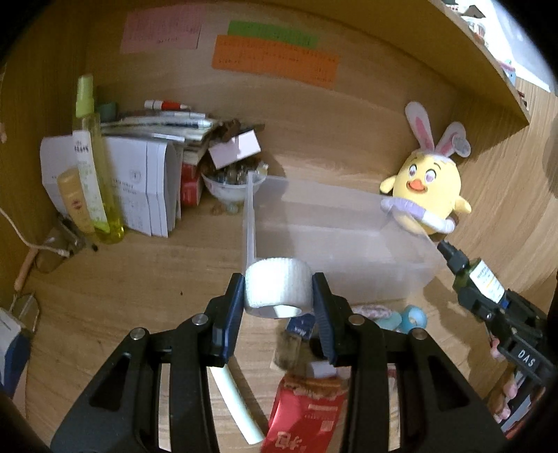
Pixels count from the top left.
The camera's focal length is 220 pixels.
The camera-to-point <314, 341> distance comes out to 19.0 cm.
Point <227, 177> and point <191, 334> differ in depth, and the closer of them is point <191, 334>.
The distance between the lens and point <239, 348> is 17.8 cm.
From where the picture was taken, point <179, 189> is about 27.3 cm away.
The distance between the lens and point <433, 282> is 29.6 cm.
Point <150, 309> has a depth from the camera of 18.3 cm.
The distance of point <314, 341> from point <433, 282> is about 26.0 cm.
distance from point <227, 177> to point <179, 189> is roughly 7.2 cm
